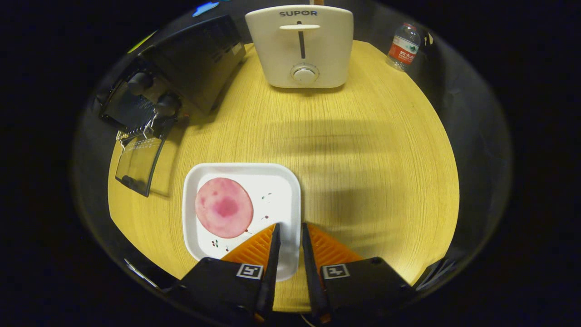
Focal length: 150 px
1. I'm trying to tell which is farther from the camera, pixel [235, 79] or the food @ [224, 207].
pixel [235, 79]
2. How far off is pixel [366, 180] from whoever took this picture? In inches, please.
around 5.8 inches
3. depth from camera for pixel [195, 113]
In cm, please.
around 18.4 centimeters
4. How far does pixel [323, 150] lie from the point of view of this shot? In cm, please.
around 16.8 centimeters
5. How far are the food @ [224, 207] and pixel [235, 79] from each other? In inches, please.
around 12.2 inches
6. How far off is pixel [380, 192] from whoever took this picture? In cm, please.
around 13.9 centimeters
